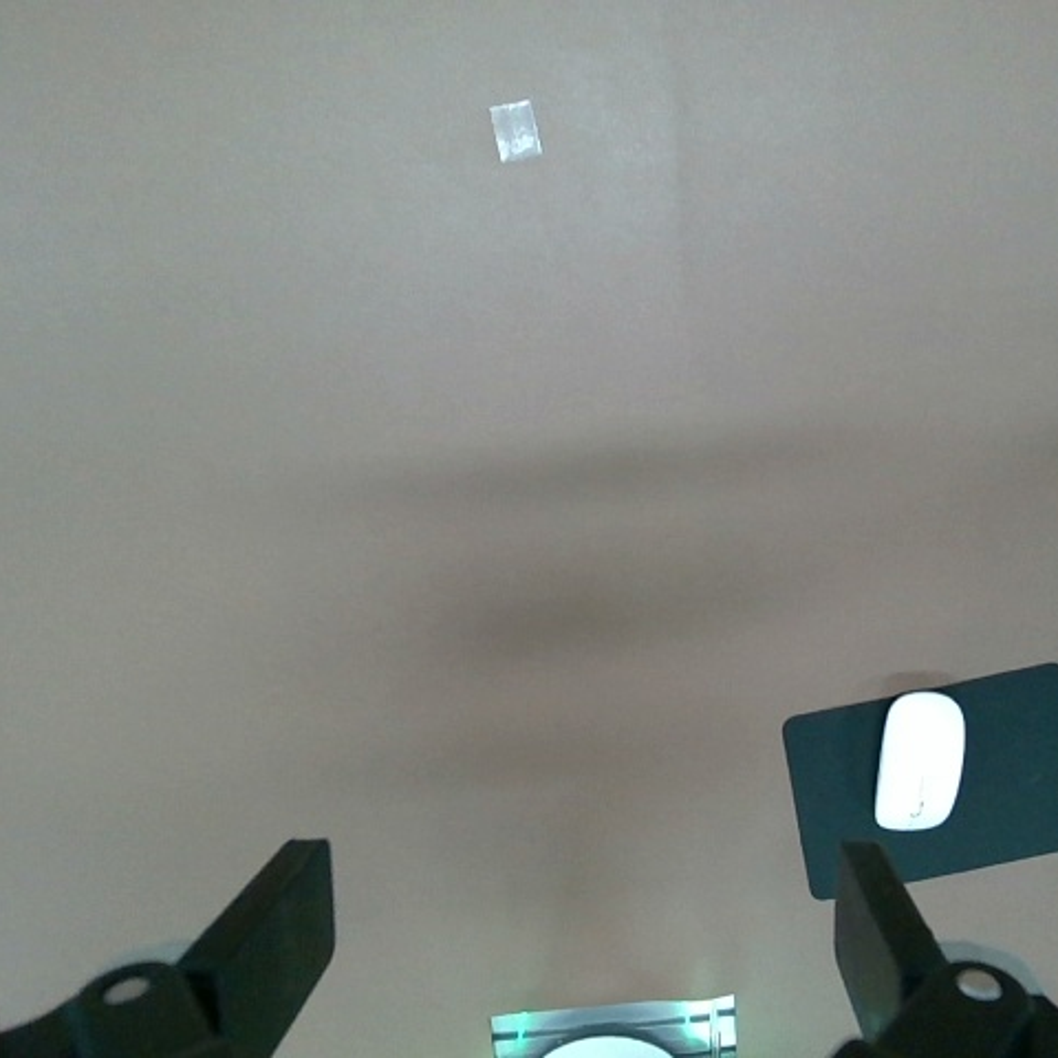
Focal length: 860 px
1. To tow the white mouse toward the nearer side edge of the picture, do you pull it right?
yes
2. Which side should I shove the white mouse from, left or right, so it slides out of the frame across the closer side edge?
left
